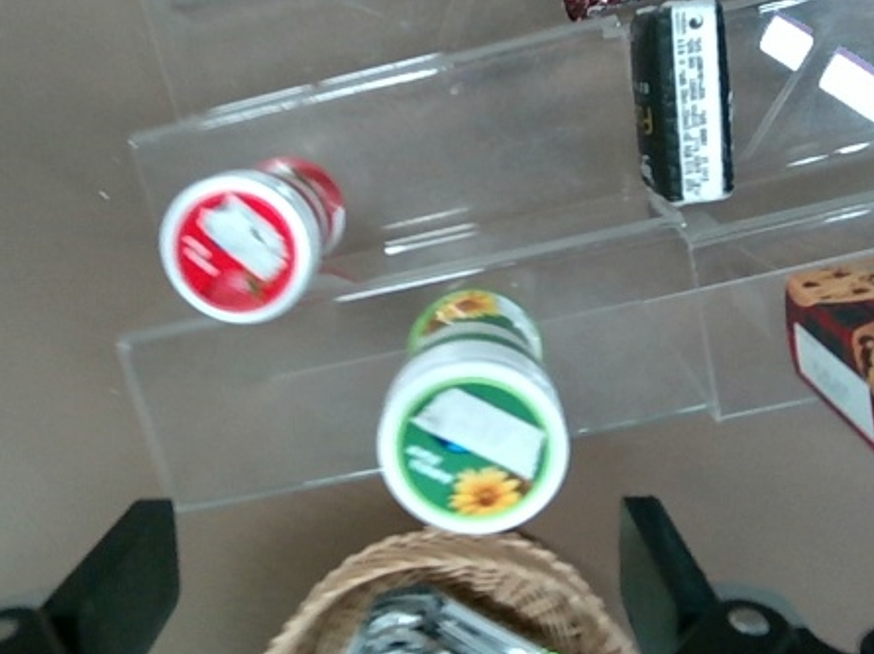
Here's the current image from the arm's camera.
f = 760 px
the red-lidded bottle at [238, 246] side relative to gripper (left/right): left
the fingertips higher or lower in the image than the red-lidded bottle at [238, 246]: lower
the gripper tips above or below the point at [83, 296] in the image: below
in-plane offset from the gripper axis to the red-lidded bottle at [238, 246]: left by 66 mm, then up by 37 mm
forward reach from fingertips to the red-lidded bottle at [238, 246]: 122 mm
